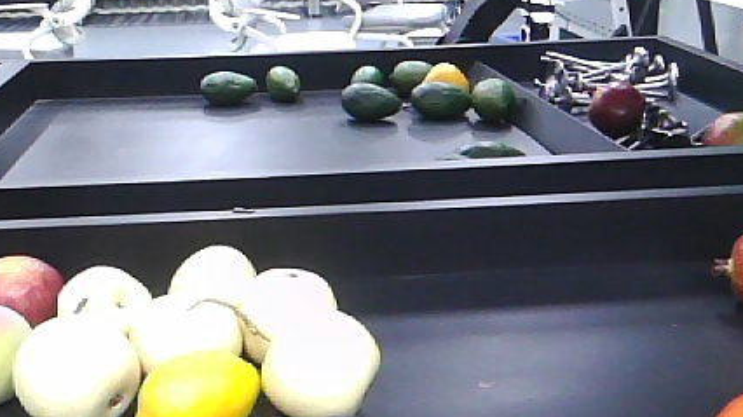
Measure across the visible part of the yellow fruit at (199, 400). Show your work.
Real span ~ 8.0 cm
Endpoints: (138, 400), (255, 400)
Span in the image = 255 - 138 = 117 px
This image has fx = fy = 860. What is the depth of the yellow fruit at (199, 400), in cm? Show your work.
Distance = focal length * real span / span in the image = 860 * 8.0 / 117 = 58.8 cm
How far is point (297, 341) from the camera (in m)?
0.601
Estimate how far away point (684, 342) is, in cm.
71.8
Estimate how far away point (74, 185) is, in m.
0.901
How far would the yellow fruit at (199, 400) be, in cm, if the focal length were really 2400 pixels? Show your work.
Distance = focal length * real span / span in the image = 2400 * 8.0 / 117 = 164.1 cm
